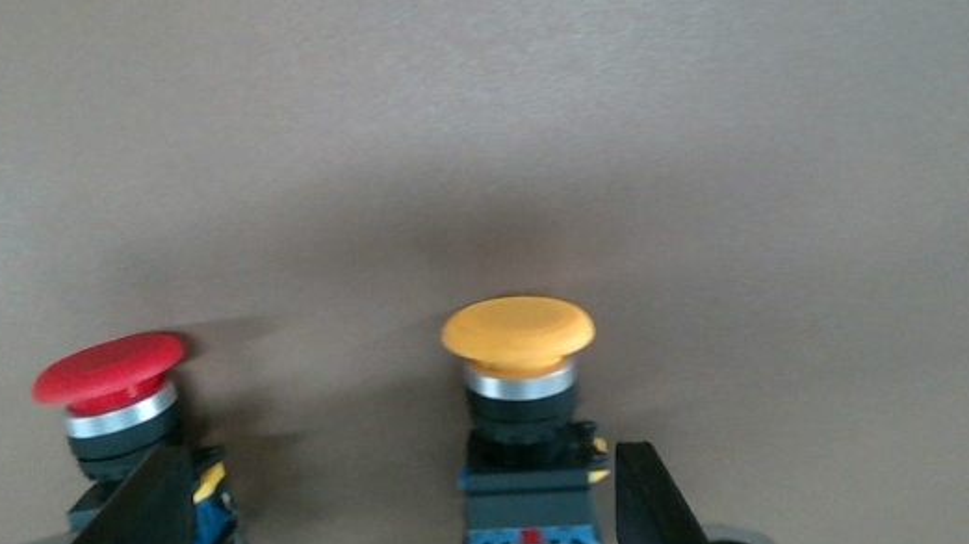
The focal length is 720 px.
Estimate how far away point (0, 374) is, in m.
0.22
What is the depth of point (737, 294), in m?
0.20
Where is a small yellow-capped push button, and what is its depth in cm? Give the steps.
Pixel: (518, 336)
Edges: (442, 337), (591, 337)
Size in the image = 591 - 442 = 149 px
True size ≈ 3.8 cm
Depth = focal length * true size / size in the image = 720 * 3.8 / 149 = 18.4 cm
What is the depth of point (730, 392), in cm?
20.6
